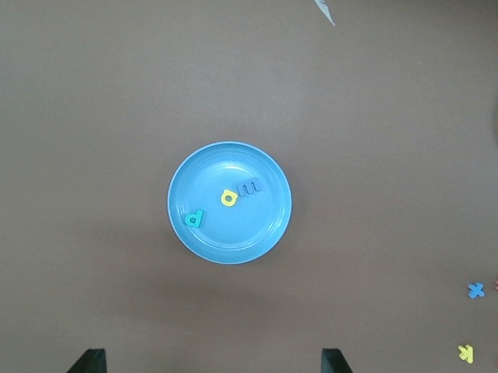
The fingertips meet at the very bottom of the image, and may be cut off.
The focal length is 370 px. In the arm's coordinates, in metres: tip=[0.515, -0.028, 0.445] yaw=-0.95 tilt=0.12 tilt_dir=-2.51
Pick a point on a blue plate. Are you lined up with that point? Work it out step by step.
Blue plate: pixel (230, 196)
Spot straight below the gripper: (231, 202)
Offset right in the picture ≈ -0.002 m
Offset up in the picture ≈ 0.009 m
Picture right, in the arm's axes = (cos(yaw), sin(yaw)) = (cos(-0.95), sin(-0.95)) = (0.582, -0.813)
Picture up, in the arm's axes = (-sin(yaw), cos(yaw)) = (0.813, 0.582)
Move = offset right × picture right + offset up × picture up = -0.002 × (0.582, -0.813) + 0.009 × (0.813, 0.582) = (0.006, 0.007) m
Target = tip + move = (0.515, -0.028) + (0.006, 0.007) = (0.521, -0.021) m
Distance to move = √(0.006² + 0.007²) = 0.009 m
Lined up (within 0.02 m)? 0.009 < 0.02, so yes
